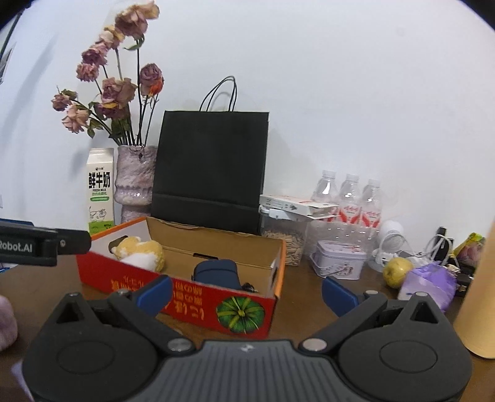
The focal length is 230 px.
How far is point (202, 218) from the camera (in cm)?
49.8
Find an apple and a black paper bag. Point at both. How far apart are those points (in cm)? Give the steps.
Apple: at (395, 272), depth ≈ 40.2 cm
Black paper bag: at (210, 170), depth ≈ 47.7 cm
Offset in the image plane ≈ 44.4 cm
Depth offset = 47.7 − 40.2 = 7.5 cm
Distance = √(offset in the image plane² + depth offset²) = √(44.4² + 7.5²) = 45.0 cm
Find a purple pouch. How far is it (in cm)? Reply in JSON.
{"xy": [430, 285], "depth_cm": 30.8}
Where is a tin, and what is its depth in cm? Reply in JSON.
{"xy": [338, 258], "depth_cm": 44.9}
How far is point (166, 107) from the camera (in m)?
0.564
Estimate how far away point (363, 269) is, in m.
0.513
